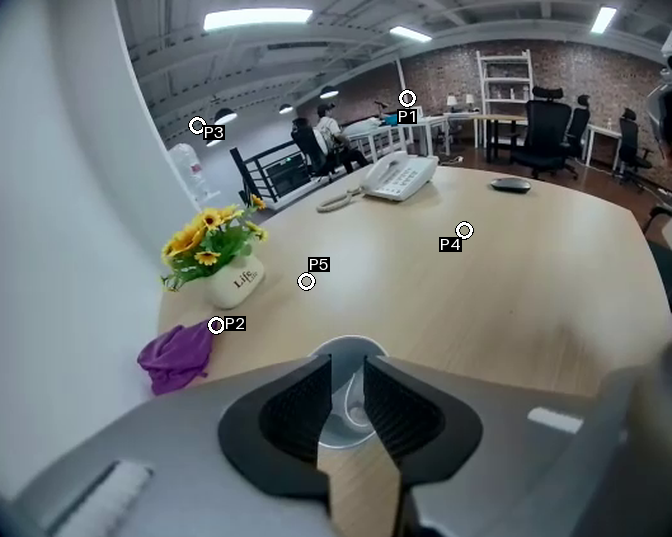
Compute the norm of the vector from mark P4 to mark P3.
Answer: 618cm
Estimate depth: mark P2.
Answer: 31cm
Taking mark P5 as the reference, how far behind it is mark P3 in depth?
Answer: 328cm
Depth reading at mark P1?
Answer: 364cm
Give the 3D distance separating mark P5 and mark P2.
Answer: 19cm
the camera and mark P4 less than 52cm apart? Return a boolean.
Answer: true
